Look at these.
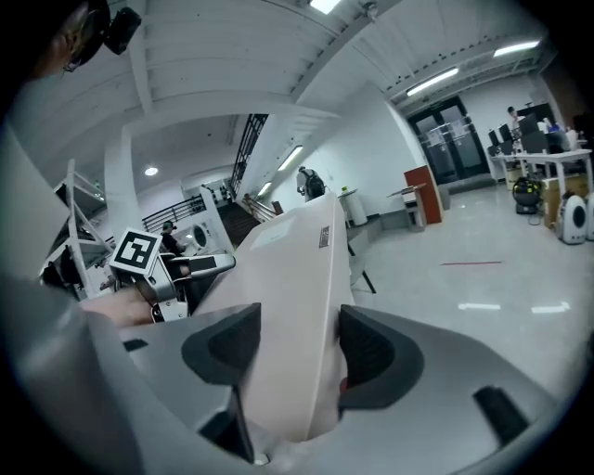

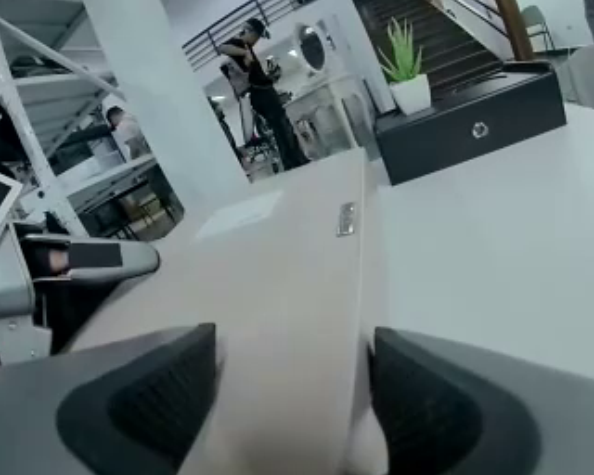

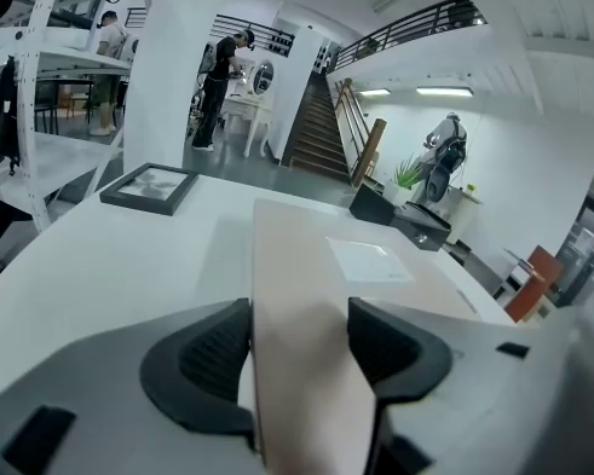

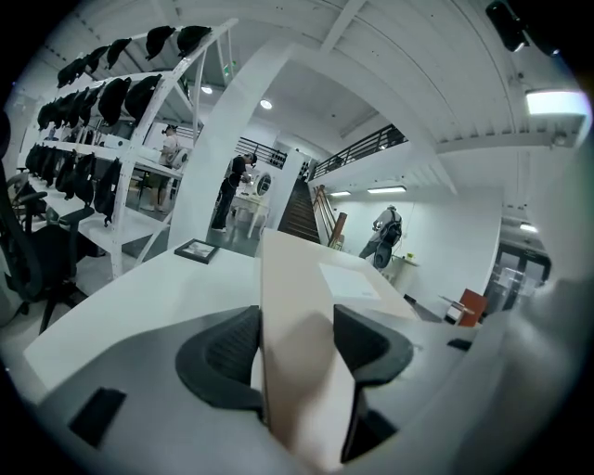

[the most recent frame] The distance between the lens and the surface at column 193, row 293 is 0.26 metres.
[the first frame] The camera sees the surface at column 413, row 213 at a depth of 2.14 metres.
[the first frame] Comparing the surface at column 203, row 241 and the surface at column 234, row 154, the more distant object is the surface at column 234, row 154.
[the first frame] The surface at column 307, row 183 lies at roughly 2.66 metres from the camera.
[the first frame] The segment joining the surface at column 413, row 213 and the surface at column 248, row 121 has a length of 4.78 metres.
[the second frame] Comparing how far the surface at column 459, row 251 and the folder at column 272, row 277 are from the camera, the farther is the surface at column 459, row 251.
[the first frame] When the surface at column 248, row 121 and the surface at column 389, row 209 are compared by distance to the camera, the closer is the surface at column 389, row 209.
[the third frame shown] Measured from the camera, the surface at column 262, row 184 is 2.09 metres away.
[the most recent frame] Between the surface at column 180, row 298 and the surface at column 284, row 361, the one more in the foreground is the surface at column 284, row 361.
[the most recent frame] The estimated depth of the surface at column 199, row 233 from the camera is 1.01 metres.
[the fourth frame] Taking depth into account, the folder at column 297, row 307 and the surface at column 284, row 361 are 0.04 metres apart.
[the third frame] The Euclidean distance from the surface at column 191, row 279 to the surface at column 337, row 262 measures 0.14 metres.
